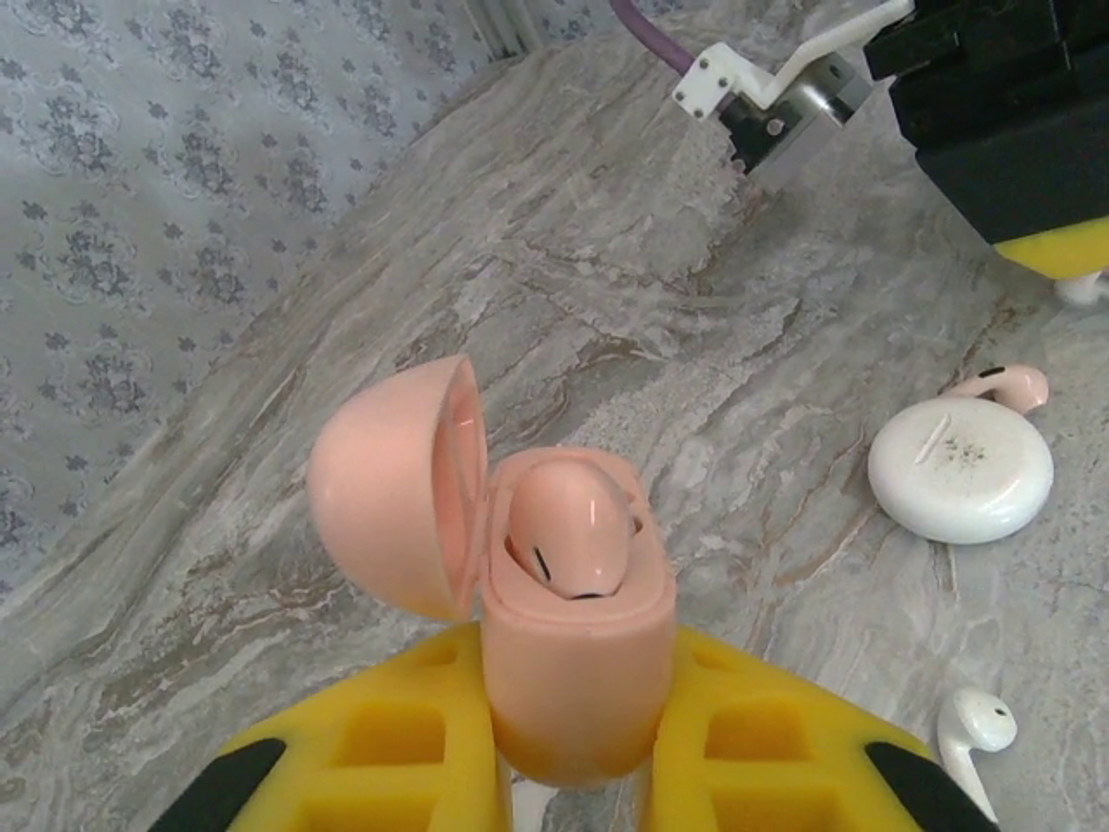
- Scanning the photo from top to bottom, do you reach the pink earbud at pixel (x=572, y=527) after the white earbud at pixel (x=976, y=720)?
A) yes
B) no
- B)
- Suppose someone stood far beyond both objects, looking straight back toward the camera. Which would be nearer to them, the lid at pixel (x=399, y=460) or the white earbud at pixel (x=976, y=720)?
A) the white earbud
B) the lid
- A)
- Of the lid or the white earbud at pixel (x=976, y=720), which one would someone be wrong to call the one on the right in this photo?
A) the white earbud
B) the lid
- B)
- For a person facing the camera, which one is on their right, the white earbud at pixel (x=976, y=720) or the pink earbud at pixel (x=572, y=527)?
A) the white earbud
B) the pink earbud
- B)
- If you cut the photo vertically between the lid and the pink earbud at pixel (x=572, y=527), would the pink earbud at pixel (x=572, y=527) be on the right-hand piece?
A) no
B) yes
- B)
